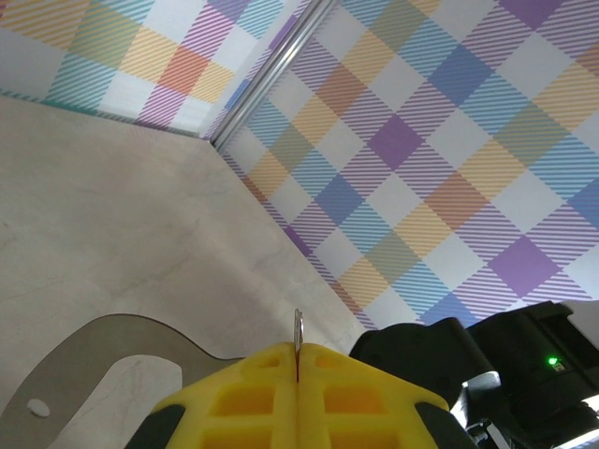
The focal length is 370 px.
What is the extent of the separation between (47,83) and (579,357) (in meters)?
0.720

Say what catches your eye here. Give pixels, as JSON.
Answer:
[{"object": "keyring", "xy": [298, 335]}]

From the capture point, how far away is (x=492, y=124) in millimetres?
703

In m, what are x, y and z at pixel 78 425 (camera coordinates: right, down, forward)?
(-0.169, 0.156, 0.285)

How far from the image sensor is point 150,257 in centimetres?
47.2

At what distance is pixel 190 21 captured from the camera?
65.3 cm

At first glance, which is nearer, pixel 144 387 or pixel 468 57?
pixel 144 387

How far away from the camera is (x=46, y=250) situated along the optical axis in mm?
376

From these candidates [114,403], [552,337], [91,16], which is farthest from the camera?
[91,16]

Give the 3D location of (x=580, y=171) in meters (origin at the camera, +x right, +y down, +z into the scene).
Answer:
(0.511, -0.097, 0.648)

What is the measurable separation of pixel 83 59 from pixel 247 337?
498 millimetres

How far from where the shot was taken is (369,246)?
82.5 centimetres

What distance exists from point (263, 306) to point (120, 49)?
48.1cm

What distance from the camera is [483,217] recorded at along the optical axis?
2.368 ft

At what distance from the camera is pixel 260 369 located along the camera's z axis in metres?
0.077

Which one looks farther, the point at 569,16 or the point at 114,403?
the point at 569,16

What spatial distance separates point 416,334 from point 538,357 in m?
0.093

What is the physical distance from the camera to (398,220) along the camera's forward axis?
2.609 ft
